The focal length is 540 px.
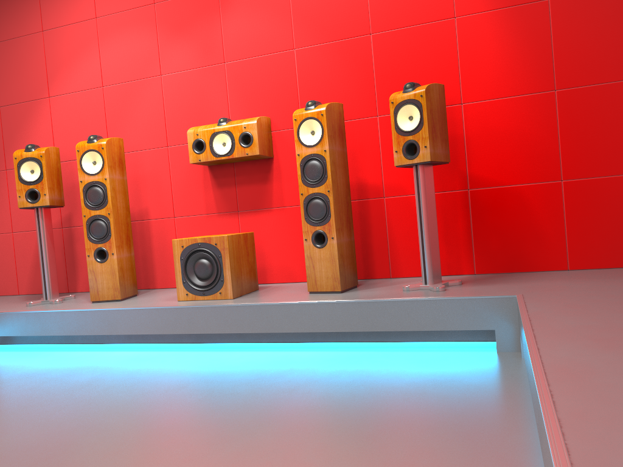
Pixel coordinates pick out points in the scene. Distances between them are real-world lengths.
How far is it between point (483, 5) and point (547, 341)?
2229 millimetres

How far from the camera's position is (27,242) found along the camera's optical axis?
425cm

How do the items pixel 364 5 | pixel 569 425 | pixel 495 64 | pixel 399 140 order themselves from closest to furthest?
1. pixel 569 425
2. pixel 399 140
3. pixel 495 64
4. pixel 364 5

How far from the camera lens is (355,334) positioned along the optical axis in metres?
2.81

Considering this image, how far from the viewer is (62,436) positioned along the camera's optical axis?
1.83 metres

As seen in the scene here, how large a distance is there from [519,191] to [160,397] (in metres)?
2.19

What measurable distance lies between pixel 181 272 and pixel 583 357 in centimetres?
225

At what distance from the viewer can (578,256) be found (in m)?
2.99

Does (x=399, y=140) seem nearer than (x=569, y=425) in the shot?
No

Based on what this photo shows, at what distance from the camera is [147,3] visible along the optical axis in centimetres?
378

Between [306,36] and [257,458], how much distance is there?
2678 millimetres

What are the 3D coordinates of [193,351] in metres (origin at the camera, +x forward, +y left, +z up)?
(2.91, 0.64, -0.64)

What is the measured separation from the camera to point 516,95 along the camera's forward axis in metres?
3.04

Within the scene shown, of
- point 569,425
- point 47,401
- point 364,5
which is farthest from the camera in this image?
point 364,5

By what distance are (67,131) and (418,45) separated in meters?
2.64

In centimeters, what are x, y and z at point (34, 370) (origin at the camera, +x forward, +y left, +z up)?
(281, 144, -71)

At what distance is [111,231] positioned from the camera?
334 centimetres

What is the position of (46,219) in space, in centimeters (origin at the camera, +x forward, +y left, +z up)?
(360, 177, 10)

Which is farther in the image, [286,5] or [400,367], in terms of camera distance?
[286,5]

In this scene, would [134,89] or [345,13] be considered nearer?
[345,13]

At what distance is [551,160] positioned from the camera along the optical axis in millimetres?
3003

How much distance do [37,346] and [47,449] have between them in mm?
1942

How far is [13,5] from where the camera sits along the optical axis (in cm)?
417
